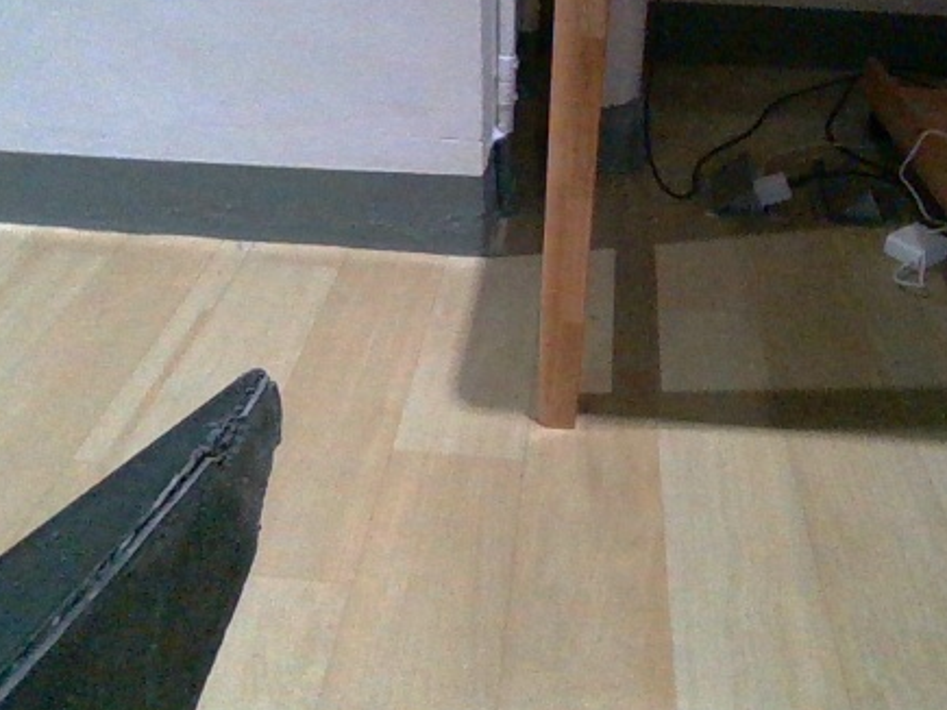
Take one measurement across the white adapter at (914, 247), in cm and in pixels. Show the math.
True span ≈ 7.0 cm
Edge pixels: (888, 235), (943, 260)
Span in pixels = √((943 - 888)² + (260 - 235)²) = 60 px
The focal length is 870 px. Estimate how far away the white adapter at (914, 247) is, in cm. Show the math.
Distance from the camera = focal length × true span / span in pixels = 870 × 7.0 / 60 = 101.5 cm
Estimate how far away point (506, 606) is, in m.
0.658
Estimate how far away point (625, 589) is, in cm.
67.2
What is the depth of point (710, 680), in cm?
60.7
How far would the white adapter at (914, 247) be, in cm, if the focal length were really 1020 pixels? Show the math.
Distance from the camera = focal length × true span / span in pixels = 1020 × 7.0 / 60 = 119.0 cm
